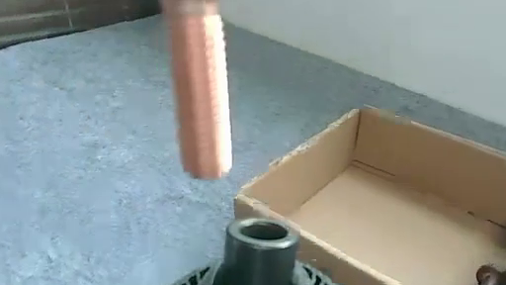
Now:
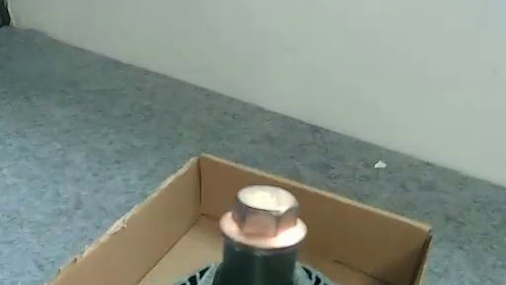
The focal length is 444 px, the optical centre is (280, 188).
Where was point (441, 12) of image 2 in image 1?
out of view
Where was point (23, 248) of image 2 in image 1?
hidden
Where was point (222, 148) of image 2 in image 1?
hidden
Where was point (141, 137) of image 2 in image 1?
[297, 100]
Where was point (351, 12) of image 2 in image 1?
[504, 2]
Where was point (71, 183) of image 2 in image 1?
[246, 127]
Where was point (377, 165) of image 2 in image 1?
out of view
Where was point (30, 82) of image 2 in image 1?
hidden
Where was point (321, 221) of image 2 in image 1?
[462, 171]
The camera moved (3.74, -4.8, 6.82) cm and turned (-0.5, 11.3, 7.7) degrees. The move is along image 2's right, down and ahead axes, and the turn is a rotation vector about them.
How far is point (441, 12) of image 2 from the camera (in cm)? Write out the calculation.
Same point in image 1: out of view, so can't triangulate
Estimated depth: about 33.0 cm
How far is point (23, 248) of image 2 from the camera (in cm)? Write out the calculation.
Same point in image 1: hidden, so can't triangulate
Estimated depth: about 28.8 cm
